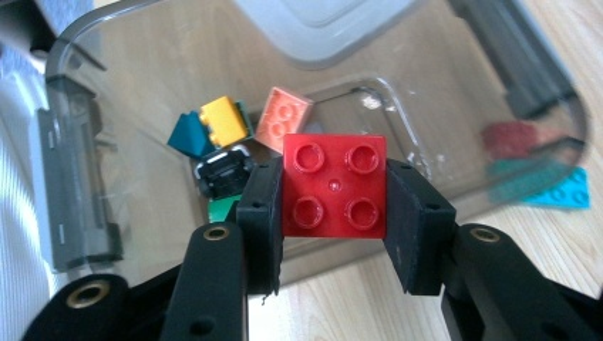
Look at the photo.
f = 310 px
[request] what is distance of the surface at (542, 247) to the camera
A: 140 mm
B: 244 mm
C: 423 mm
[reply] B
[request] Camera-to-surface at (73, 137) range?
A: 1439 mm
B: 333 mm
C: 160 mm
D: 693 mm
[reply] C
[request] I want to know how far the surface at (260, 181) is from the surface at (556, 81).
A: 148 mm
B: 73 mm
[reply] A
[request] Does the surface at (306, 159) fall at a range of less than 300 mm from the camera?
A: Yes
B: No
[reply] A
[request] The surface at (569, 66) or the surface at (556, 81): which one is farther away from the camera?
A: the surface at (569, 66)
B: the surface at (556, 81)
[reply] A
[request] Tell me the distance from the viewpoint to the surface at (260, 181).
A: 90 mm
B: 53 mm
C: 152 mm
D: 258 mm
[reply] A
